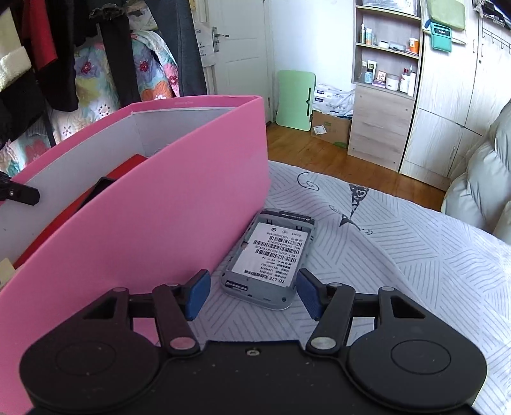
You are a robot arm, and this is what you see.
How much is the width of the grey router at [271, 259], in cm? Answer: About 6 centimetres.
